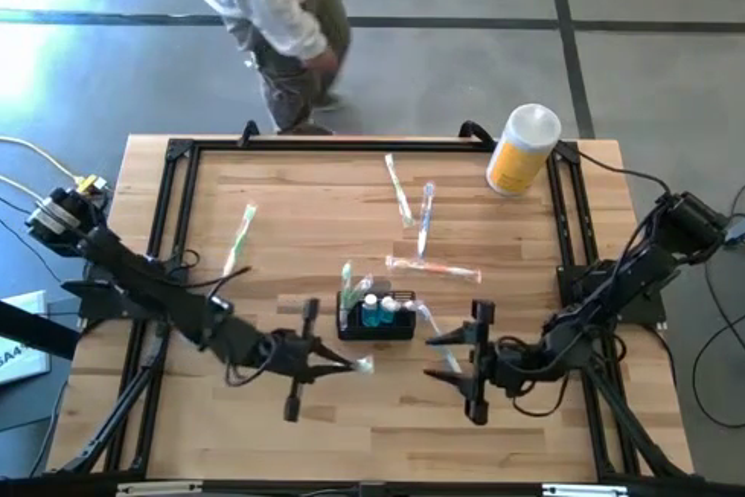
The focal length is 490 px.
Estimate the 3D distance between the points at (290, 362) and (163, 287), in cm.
21.5
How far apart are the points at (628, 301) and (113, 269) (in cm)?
72.9
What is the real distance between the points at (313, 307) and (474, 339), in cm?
24.3
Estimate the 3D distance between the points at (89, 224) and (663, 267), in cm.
82.4
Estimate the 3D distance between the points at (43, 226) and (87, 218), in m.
0.058
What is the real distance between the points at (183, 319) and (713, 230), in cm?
75.6
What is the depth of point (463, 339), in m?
0.724
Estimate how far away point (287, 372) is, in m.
0.655
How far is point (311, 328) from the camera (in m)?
0.743
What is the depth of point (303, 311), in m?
0.728
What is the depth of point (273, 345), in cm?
70.3
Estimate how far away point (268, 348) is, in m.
0.708
